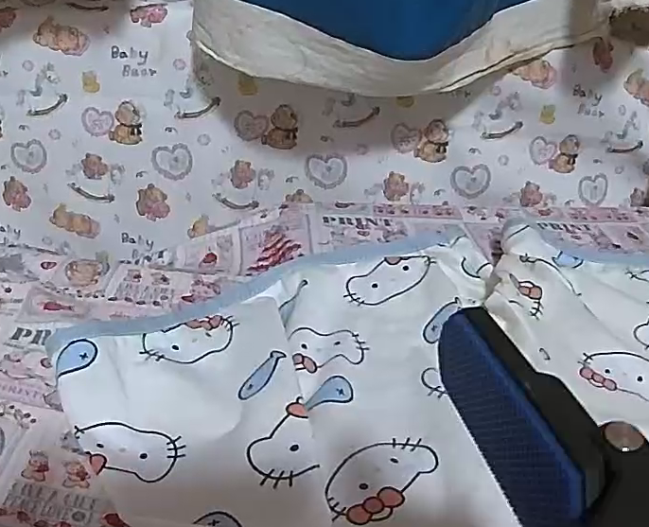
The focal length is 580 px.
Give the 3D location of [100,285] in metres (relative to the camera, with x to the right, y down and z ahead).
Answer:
(-0.131, 0.016, 0.329)

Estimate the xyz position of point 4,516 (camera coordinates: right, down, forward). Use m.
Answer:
(-0.109, 0.100, 0.177)

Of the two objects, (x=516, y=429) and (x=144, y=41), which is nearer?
(x=516, y=429)

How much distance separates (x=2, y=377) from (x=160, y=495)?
0.338 ft

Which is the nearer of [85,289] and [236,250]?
[85,289]

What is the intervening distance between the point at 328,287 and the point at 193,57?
21.6 cm

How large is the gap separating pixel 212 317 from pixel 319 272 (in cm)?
7.4

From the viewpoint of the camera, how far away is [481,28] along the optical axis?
39.3cm

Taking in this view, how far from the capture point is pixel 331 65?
1.192 feet

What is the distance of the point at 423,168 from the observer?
0.48 m

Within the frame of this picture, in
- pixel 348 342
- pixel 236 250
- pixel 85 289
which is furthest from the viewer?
pixel 236 250

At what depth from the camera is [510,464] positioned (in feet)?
0.30

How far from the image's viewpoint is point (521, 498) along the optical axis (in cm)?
8.6

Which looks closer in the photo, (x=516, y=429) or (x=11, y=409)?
(x=516, y=429)

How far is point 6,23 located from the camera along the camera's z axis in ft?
1.28

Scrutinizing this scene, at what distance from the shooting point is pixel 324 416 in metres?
0.24

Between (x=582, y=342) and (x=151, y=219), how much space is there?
1.175 ft

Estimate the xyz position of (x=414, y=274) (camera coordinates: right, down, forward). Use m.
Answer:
(0.052, 0.008, 0.336)

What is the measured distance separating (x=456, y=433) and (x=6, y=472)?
0.587 feet

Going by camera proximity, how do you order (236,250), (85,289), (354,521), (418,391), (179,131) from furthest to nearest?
(179,131), (236,250), (85,289), (418,391), (354,521)

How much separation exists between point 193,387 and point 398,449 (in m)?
0.09

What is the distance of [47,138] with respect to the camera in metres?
0.44

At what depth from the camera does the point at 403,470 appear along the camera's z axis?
21.4 centimetres
